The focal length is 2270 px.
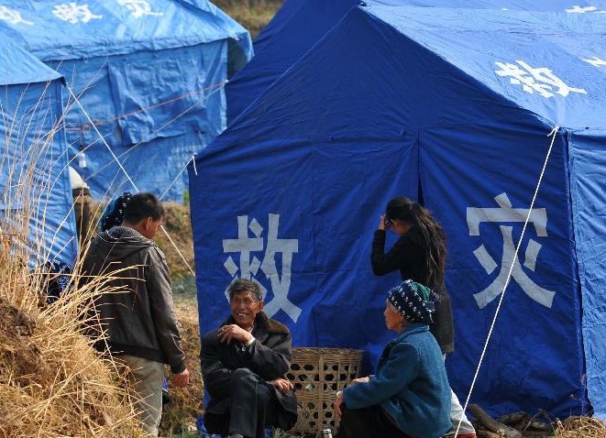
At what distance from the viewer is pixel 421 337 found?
32.5 ft

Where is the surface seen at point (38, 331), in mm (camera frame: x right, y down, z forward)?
(-1050, 445, 9030)

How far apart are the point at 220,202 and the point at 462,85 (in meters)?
2.46

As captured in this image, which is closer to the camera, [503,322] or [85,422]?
[85,422]

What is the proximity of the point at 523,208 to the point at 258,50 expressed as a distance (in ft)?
36.2

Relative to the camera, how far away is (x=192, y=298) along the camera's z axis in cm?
2066

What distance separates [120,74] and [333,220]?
495 inches

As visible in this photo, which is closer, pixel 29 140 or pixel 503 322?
pixel 503 322

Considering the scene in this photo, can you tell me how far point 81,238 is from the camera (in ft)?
55.8

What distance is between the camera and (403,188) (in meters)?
12.4

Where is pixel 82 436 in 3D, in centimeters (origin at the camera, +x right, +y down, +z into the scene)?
(-86, 85, 892)

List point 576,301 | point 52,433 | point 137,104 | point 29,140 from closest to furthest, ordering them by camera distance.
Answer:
point 52,433
point 576,301
point 29,140
point 137,104

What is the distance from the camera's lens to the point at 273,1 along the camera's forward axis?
1862 inches

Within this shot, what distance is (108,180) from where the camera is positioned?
25.1 metres

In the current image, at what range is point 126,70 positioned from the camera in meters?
25.4

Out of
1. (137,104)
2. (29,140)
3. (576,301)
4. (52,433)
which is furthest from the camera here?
(137,104)

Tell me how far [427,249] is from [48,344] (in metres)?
2.64

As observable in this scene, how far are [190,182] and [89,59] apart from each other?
10835 millimetres

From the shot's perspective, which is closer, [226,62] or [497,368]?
[497,368]

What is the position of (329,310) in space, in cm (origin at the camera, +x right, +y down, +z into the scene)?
(15, 52, 1306)

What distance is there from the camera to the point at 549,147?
11.1 m

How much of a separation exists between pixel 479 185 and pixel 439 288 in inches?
29.0

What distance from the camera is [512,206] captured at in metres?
11.5
